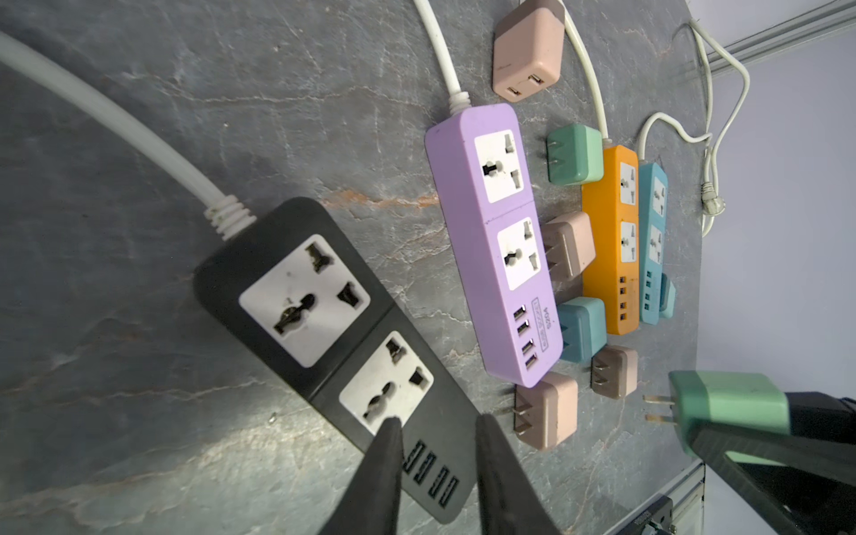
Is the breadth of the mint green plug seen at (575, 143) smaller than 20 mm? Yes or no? No
